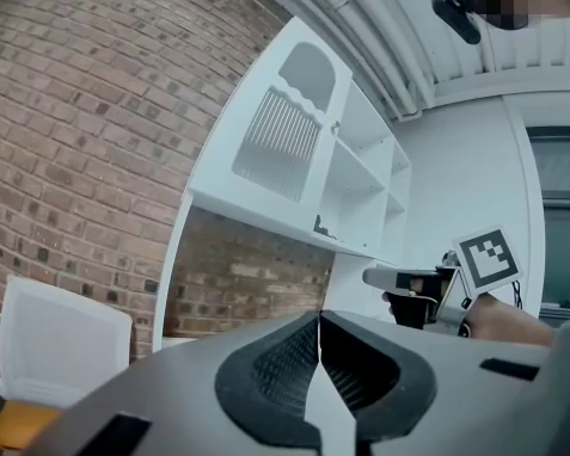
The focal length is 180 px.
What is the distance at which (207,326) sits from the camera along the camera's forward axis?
628 mm

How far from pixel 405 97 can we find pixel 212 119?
4.492 feet

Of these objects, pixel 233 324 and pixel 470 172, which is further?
pixel 470 172

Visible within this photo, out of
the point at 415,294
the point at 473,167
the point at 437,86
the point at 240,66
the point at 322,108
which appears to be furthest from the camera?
the point at 437,86

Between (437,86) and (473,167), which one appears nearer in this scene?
(473,167)

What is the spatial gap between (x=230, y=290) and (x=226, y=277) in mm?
56

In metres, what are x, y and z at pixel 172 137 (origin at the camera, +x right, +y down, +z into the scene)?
(-0.381, -0.292, 0.532)

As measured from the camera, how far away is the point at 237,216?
527mm

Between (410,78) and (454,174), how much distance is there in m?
1.011

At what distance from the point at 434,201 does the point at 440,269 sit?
1.293 meters

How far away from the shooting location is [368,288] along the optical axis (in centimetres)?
68.5

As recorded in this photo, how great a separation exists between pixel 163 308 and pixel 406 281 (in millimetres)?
396

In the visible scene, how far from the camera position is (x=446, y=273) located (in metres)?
0.143

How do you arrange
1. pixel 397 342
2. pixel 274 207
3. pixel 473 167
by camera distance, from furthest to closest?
pixel 473 167
pixel 274 207
pixel 397 342

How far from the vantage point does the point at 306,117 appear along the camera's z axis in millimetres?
440

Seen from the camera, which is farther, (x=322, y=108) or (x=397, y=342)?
(x=322, y=108)

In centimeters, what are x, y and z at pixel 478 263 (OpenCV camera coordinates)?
(18.6, 3.7, 11.4)

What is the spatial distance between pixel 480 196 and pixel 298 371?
4.812 ft

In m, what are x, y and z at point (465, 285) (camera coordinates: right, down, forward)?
(0.170, 0.059, 0.117)

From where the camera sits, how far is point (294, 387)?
7.8 centimetres

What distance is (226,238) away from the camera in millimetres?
659

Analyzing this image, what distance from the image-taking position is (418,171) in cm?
116.6

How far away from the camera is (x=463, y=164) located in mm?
882
